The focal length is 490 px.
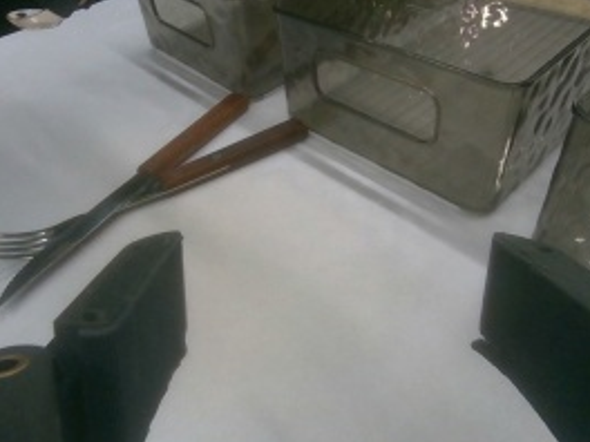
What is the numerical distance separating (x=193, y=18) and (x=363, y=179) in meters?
0.177

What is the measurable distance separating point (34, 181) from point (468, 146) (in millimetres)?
261

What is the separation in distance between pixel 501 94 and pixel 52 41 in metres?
0.423

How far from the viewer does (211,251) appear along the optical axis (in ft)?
0.833

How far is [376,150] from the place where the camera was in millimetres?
282

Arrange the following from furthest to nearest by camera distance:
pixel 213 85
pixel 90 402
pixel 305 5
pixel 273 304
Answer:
pixel 213 85 > pixel 305 5 > pixel 273 304 > pixel 90 402

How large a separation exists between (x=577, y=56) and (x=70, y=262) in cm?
27.3

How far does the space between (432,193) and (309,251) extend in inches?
3.09

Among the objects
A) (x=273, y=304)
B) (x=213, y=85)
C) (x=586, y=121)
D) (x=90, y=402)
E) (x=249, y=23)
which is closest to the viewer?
(x=90, y=402)

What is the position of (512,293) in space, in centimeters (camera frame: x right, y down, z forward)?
(4.1, 1.4, 9.2)

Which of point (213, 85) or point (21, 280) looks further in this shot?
point (213, 85)

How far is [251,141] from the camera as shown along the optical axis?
0.994 feet

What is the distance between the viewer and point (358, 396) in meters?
0.191

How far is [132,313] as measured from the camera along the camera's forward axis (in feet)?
0.229

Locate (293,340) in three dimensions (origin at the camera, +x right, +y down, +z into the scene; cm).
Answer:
(-0.1, 5.2, 21.2)

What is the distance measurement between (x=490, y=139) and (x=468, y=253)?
0.056 meters

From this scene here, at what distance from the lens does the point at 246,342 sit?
0.698 feet

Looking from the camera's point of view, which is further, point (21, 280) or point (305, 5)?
point (305, 5)

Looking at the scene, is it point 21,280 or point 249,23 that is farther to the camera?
point 249,23

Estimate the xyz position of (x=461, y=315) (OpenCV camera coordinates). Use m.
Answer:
(0.073, 0.042, 0.213)

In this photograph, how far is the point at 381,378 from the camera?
7.71 inches

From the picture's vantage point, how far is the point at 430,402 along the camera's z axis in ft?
0.613

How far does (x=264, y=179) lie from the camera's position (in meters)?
0.291
